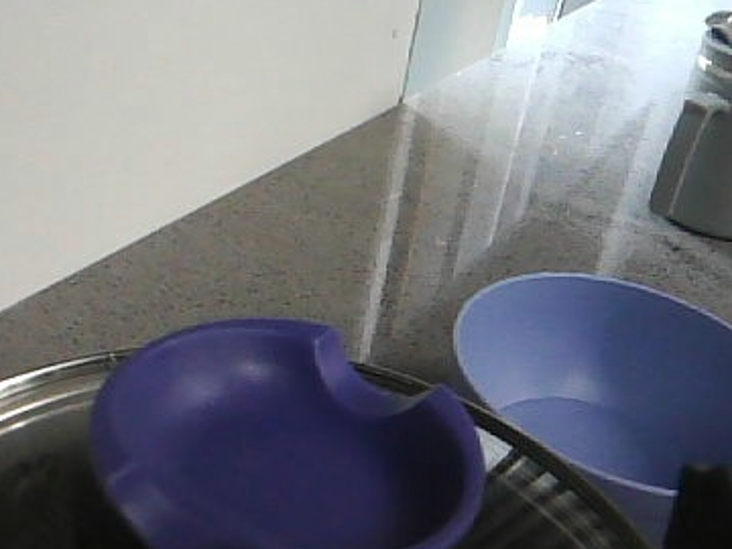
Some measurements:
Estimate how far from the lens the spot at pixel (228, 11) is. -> It's roughly 558 millimetres from the lens.
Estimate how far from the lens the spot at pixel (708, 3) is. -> It's roughly 1286 millimetres from the lens.
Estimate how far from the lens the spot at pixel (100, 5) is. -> It's roughly 467 millimetres from the lens.
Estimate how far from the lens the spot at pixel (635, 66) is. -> It's roughly 998 millimetres from the lens.
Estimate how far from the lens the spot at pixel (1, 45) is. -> It's roughly 424 millimetres from the lens.
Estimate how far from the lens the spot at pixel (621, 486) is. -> It's roughly 355 millimetres from the lens.
